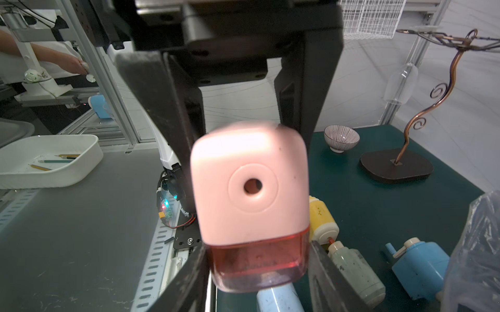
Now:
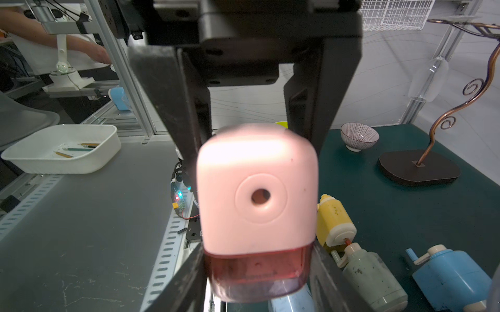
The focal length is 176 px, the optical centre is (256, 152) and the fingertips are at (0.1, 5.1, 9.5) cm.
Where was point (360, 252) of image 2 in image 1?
[342, 249]
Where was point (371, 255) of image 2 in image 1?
[352, 252]
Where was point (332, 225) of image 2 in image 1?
[316, 225]
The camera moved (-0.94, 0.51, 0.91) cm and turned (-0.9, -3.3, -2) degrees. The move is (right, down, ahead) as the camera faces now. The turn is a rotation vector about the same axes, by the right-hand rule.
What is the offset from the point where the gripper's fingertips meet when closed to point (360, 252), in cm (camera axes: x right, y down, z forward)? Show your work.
Match in image 1: (342, 249)
Lens distortion: small
With the camera's turn undone = (342, 249) rotated by (0.9, 3.3, 2) degrees = (351, 251)
Parallax in x = 351 - 360 = -9 px, too small to triangulate
Estimated depth ≈ 27.4 cm
Right of the camera ≈ 16.2 cm
Down from the camera ≈ 14.6 cm
From the fingertips = (right, down, depth) - fingertips = (16.2, 14.6, 27.4) - (0.1, 5.1, 9.5) = (16.1, 9.5, 17.9) cm
Between the fingers? no
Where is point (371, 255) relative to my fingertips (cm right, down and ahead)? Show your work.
Match in image 1: (352, 252)
Lens distortion: small
With the camera's turn undone = (352, 252) rotated by (0.9, 3.3, 2) degrees = (361, 255)
Parallax in x = 361 - 371 = -10 px
Pixels from centre = 361 - 256 = 105 px
Depth = (focal length · move right - pixels from centre · move ahead) / parallax = (176 · (-0.94) - 105 · 0.91) / (-10) = (-165.44 - 95.55) / (-10) = -260.99 / (-10) = 26.1 cm
Right of the camera ≈ 17.1 cm
Down from the camera ≈ 14.4 cm
From the fingertips = (right, down, depth) - fingertips = (17.1, 14.4, 26.1) - (0.1, 5.1, 9.5) = (17.0, 9.3, 16.6) cm
Between the fingers? no
